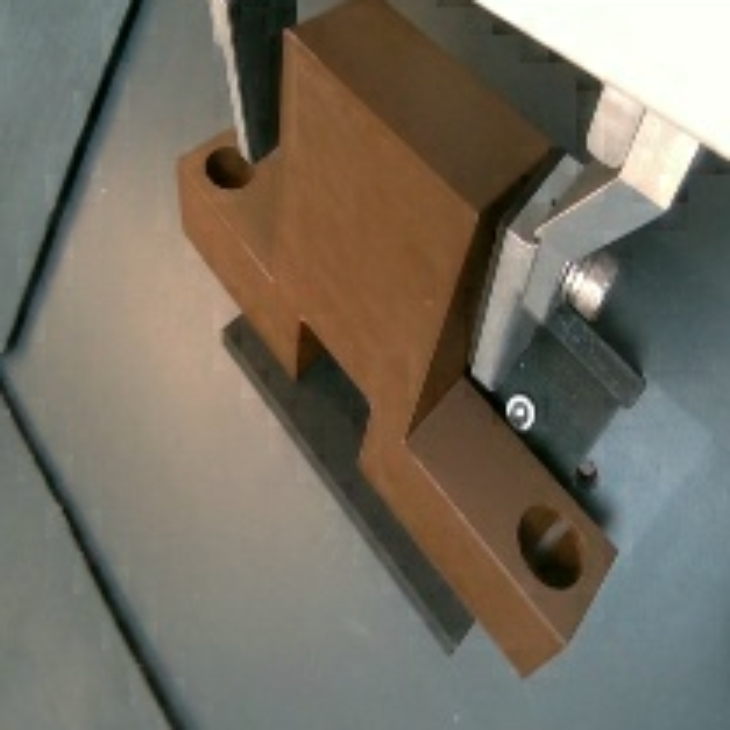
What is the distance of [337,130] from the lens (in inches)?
5.10

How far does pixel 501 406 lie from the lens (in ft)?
0.65

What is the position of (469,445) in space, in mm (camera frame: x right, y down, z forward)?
(32, 18, 170)

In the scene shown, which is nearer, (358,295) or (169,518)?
(358,295)

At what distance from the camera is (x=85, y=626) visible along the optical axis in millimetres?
281

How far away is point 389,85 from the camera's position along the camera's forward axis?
0.12 metres

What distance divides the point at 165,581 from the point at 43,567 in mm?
74

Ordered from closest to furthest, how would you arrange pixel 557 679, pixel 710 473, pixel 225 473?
pixel 710 473 < pixel 557 679 < pixel 225 473

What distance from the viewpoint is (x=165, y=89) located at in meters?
0.27

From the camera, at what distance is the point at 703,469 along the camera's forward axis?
176 mm

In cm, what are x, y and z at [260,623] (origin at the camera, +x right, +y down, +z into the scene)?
(-4.8, 8.9, 25.2)

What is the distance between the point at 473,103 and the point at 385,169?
25 mm

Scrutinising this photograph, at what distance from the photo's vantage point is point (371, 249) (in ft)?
0.46

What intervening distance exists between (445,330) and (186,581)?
0.20 meters

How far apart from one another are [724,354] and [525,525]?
0.241 feet

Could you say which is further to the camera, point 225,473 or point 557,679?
point 225,473

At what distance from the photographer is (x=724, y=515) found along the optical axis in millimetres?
174

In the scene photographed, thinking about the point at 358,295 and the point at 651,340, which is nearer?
the point at 358,295

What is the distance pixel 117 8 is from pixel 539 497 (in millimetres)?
266

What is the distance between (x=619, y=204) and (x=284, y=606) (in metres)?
0.20

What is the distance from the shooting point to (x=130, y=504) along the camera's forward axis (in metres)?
0.29

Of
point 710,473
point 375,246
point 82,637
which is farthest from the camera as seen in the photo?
point 82,637

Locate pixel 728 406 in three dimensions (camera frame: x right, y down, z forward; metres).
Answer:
(0.112, 0.010, 0.172)
